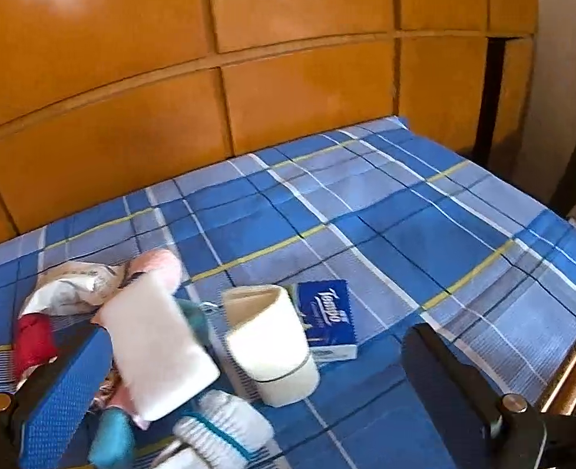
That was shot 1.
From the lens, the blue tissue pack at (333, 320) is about 27.8 centimetres away.
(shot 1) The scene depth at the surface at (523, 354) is 25.2 centimetres.
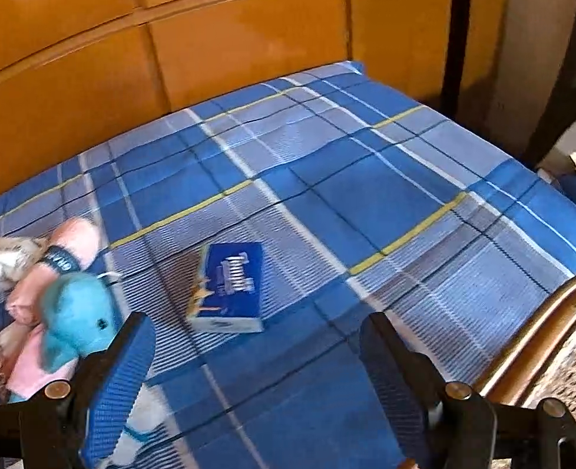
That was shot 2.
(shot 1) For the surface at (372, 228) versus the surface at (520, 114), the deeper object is the surface at (520, 114).
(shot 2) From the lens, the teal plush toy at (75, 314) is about 21.1 centimetres away.
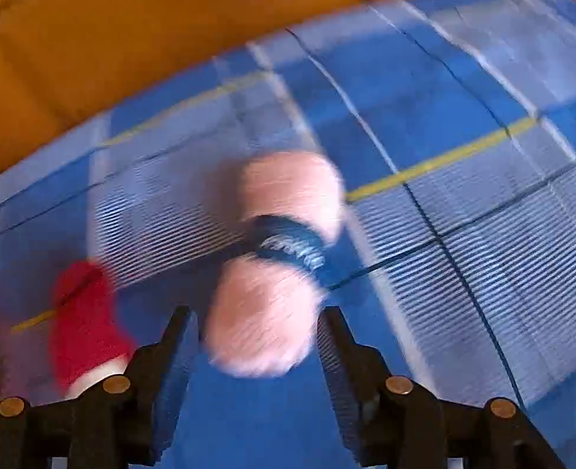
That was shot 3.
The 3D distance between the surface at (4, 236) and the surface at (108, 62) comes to 20.3 centimetres.
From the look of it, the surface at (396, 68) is 25.9 centimetres from the camera.
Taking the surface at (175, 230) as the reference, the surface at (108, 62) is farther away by 8.3 centimetres.
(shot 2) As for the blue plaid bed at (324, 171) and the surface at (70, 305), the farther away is the blue plaid bed at (324, 171).
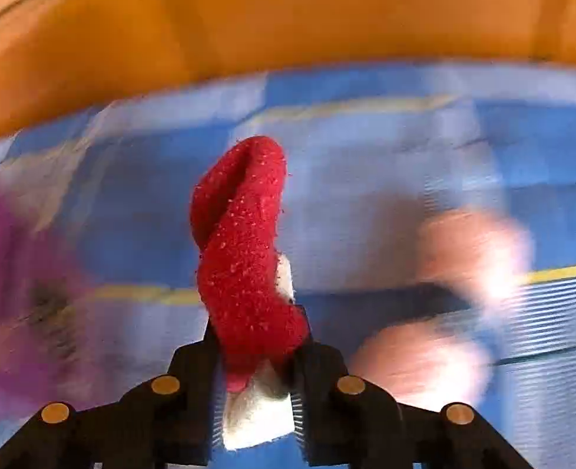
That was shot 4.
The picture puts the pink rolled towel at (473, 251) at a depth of 16.5 centimetres.
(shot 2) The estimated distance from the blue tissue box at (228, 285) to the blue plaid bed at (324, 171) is 18.0 centimetres.
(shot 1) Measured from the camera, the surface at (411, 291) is 32.9 centimetres away.
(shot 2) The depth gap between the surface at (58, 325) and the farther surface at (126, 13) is 18.3 centimetres.
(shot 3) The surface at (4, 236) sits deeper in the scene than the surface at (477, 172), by 6.3 centimetres.
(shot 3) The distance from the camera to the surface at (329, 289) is 18.5 centimetres.
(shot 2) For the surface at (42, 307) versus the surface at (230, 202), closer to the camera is the surface at (42, 307).
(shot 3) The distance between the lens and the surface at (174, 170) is 25.2 centimetres.
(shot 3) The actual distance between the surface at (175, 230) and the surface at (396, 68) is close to 20.9 centimetres.
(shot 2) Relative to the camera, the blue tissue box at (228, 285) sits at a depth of 25.7 centimetres.
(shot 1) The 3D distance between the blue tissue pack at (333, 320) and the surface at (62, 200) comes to 43.3 centimetres.
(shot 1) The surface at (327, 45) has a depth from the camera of 55.2 centimetres.
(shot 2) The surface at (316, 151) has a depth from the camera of 40.5 centimetres.
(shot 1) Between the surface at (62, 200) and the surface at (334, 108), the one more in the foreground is the surface at (62, 200).
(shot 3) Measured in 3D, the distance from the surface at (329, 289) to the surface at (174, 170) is 14.5 centimetres.
